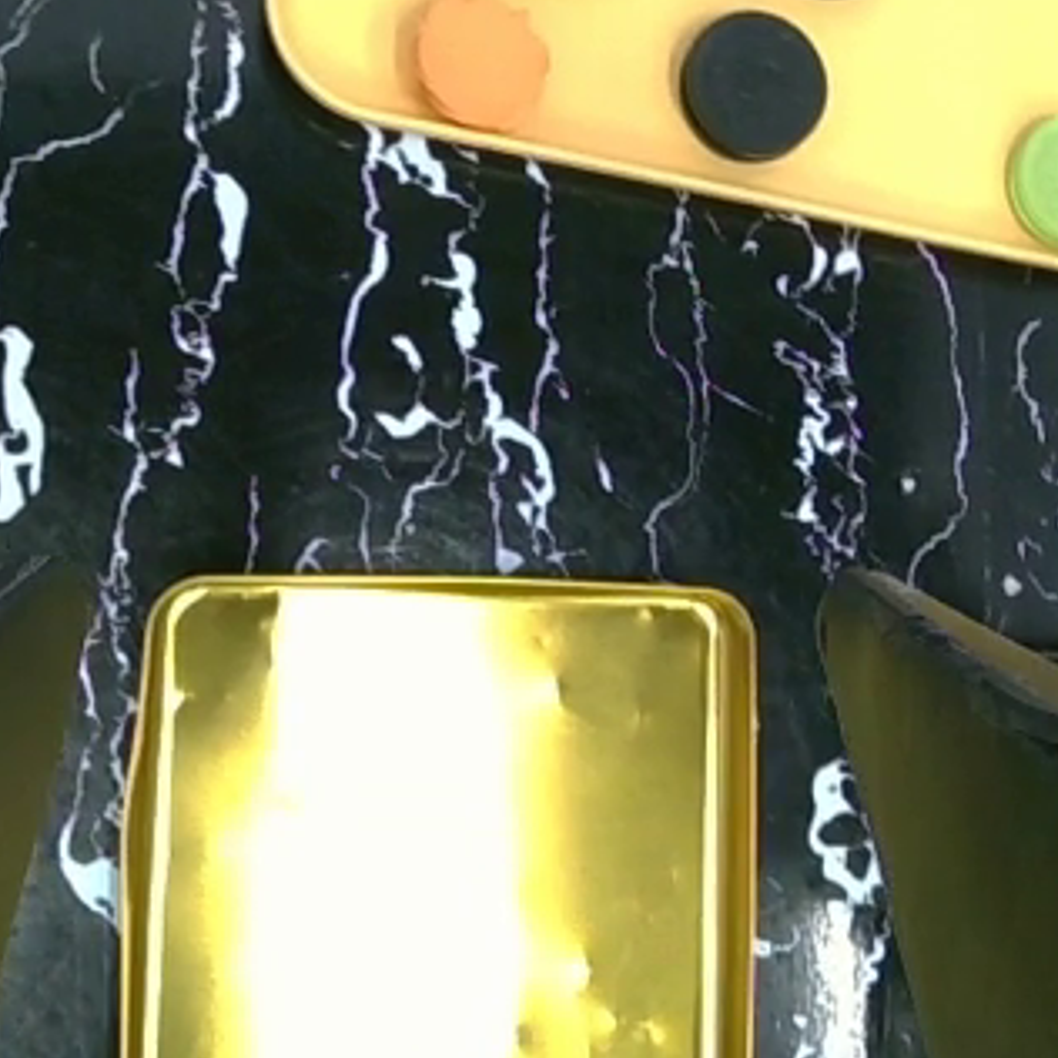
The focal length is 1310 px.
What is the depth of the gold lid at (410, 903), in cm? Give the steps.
Physical size ≈ 18.2 cm
Edge pixels: (125, 903), (754, 903)
Size in pixels = 754 - 125 = 629 px
Distance = focal length * physical size / size in pixels = 1310 * 18.2 / 629 = 37.9 cm
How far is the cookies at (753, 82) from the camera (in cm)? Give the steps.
Physical size ≈ 4.7 cm
Edge pixels: (753, 11), (753, 162)
Size in pixels = 162 - 11 = 151 px
Distance = focal length * physical size / size in pixels = 1310 * 4.7 / 151 = 40.8 cm
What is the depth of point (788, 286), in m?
0.413
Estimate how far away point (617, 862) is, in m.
0.381
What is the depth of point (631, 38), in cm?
40.5
